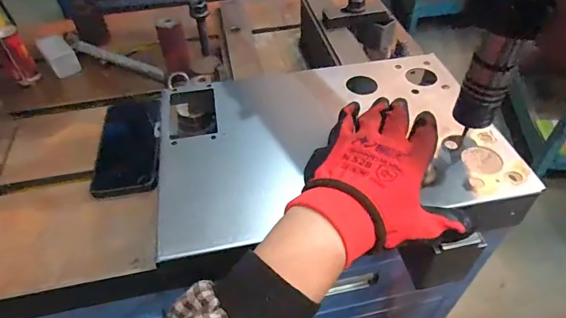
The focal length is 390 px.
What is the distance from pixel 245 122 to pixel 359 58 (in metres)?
0.23

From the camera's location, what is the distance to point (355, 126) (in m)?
0.32

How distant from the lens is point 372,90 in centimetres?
40.4

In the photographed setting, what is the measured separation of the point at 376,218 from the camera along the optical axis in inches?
9.56

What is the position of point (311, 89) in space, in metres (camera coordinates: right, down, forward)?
(0.029, -0.072, 0.403)

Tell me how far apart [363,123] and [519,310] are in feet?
3.60

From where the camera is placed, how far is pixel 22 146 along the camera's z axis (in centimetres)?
53.7

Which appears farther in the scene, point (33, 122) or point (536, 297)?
point (536, 297)

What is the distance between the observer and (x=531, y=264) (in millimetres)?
1176

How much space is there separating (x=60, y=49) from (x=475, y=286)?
3.935 ft

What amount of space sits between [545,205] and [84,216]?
1.44m

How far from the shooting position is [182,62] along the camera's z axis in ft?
2.00

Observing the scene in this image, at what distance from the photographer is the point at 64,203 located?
1.512ft

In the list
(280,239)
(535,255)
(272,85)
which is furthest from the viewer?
(535,255)

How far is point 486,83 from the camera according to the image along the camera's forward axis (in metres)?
0.30

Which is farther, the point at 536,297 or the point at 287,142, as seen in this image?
the point at 536,297

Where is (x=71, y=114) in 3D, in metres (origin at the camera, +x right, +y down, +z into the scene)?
(-0.326, -0.069, 0.597)

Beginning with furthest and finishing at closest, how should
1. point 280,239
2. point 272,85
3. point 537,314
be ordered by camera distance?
1. point 537,314
2. point 272,85
3. point 280,239

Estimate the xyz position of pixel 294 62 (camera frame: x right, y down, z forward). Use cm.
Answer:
(2.0, -16.3, 65.7)

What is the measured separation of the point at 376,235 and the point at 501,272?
1128 mm

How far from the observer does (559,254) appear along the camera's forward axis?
4.172ft

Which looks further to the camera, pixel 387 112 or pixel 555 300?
pixel 555 300

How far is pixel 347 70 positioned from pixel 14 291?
1.357ft
